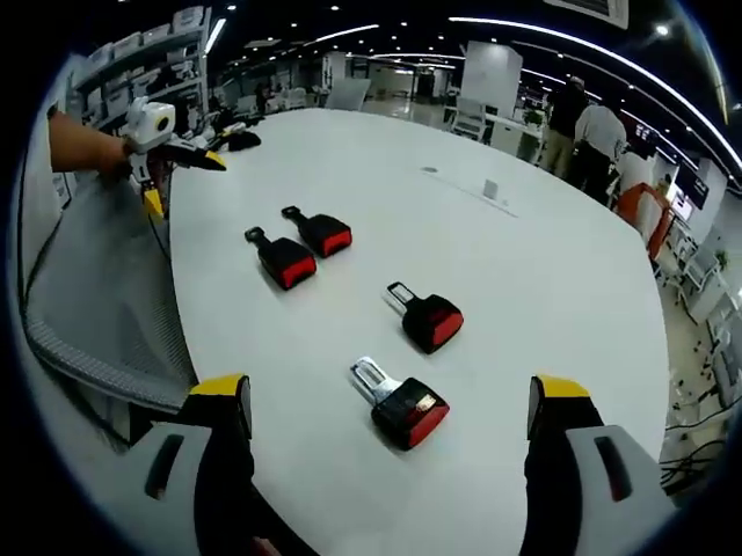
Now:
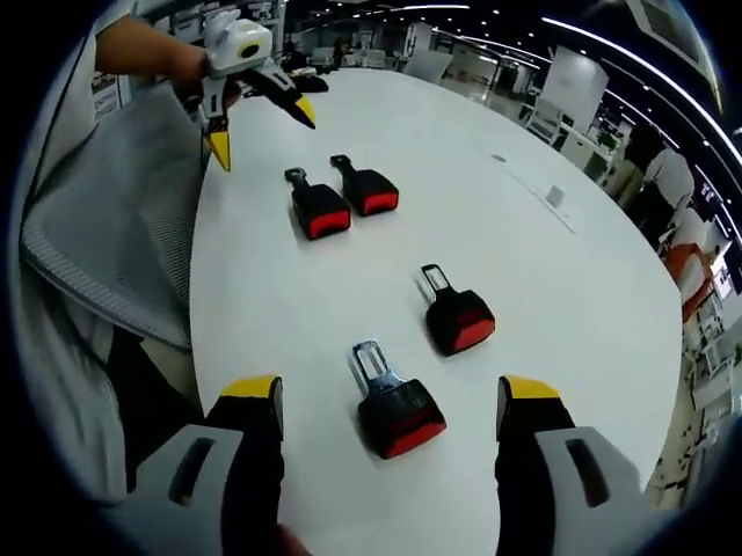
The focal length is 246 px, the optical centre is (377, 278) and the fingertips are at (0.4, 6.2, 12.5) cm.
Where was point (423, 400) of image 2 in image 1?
[424, 393]
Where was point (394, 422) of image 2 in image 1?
[406, 418]
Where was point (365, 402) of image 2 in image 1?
[375, 409]
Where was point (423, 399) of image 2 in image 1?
[424, 392]
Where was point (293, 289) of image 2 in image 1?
[283, 334]
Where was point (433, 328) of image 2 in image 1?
[411, 334]
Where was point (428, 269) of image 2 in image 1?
[393, 287]
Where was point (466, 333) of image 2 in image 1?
[440, 329]
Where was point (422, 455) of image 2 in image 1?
[436, 438]
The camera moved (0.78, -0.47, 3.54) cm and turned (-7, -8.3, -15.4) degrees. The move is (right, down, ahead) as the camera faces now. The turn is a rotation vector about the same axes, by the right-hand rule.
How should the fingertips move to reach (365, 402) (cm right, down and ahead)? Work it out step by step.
In image 1: (375, 409)
Lens distortion: small
With the camera's turn undone = (375, 409) rotated by (7, 8.3, 15.4) degrees = (380, 373)
Disparity in y = 373 − 402 = -29 px
Pixels from centre = 373 − 278 = 95 px
Depth = (focal length × move down − pixels from centre × move ahead) / disparity = (246 × (-0.47) − 95 × 3.54) / (-29) = (-115.62 − 336.3) / (-29) = -451.92 / (-29) = 15.6 cm
Right of the camera ≈ -0.8 cm
Down from the camera ≈ 8.7 cm
From the fingertips = (right, down, depth) − fingertips = (-0.8, 8.7, 15.6) − (0.4, 6.2, 12.5) = (-1.2, 2.5, 3.1) cm
Between the fingers? no
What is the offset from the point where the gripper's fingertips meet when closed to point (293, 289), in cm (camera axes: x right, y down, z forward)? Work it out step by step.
In image 1: (283, 334)
Lens distortion: too large to triangulate
Depth ≈ 21.9 cm
Right of the camera ≈ -7.7 cm
Down from the camera ≈ 1.0 cm
From the fingertips = (right, down, depth) − fingertips = (-7.7, 1.0, 21.9) − (0.4, 6.2, 12.5) = (-8.1, -5.2, 9.4) cm
Between the fingers? no
